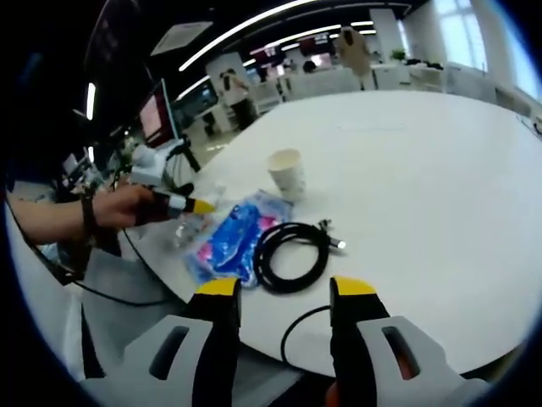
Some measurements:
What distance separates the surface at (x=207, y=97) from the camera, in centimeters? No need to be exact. Estimated at 366 centimeters.
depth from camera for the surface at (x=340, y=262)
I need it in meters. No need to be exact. 0.21 meters or so.
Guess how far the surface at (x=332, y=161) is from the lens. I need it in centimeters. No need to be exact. The camera is 39 centimeters from the surface at (x=332, y=161).
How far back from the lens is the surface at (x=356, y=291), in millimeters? The depth is 84 millimeters.
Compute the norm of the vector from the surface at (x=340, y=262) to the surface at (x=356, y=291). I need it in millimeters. Straight line: 139 millimeters.
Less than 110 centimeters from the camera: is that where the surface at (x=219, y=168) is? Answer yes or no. Yes
